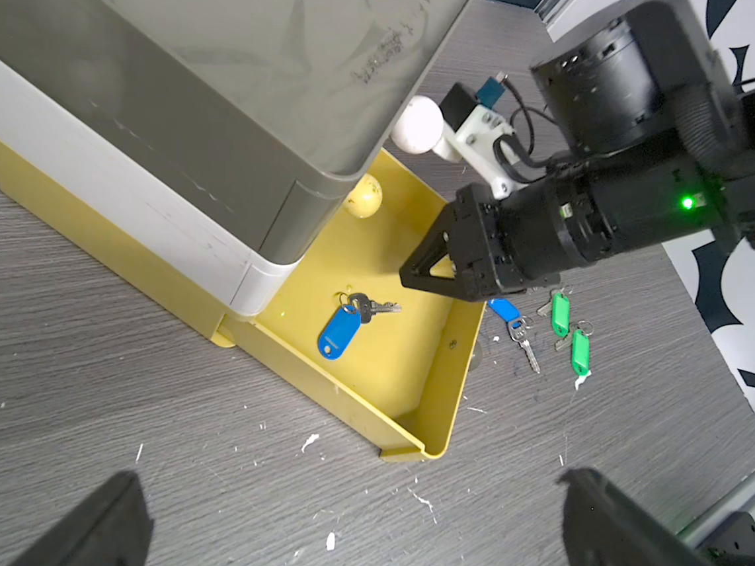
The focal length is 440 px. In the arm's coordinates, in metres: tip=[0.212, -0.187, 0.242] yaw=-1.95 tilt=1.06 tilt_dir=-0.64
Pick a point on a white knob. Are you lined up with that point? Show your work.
White knob: at (416, 130)
Going straight down, the gripper lands at: (194, 517)
Error right in the image ≈ 0.059 m
Error up in the image ≈ 0.161 m
Image right, in the arm's axes = (cos(yaw), sin(yaw)) = (cos(-1.95), sin(-1.95)) = (-0.370, -0.929)
Image up, in the arm's axes = (-sin(yaw), cos(yaw)) = (0.929, -0.370)
Move = error right * image right + error up * image up = 0.059 * (-0.370, -0.929) + 0.161 * (0.929, -0.370) = (0.128, -0.114) m
New position = tip + move = (0.212, -0.187) + (0.128, -0.114) = (0.340, -0.301) m
Distance to move = sqrt(0.128^2 + (-0.114)^2) = 0.171 m
Lined up (within 0.02 m)? 0.171 >= 0.02, so no
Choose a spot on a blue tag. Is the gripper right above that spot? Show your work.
Blue tag: at (342, 328)
Going straight down, the gripper lands at: (194, 517)
Error right in the image ≈ 0.097 m
Error up in the image ≈ 0.128 m
Image right, in the arm's axes = (cos(yaw), sin(yaw)) = (cos(-1.95), sin(-1.95)) = (-0.370, -0.929)
Image up, in the arm's axes = (-sin(yaw), cos(yaw)) = (0.929, -0.370)
Move = error right * image right + error up * image up = 0.097 * (-0.370, -0.929) + 0.128 * (0.929, -0.370) = (0.083, -0.137) m
New position = tip + move = (0.212, -0.187) + (0.083, -0.137) = (0.295, -0.324) m
Distance to move = sqrt(0.083^2 + (-0.137)^2) = 0.160 m
Lined up (within 0.02 m)? 0.160 >= 0.02, so no
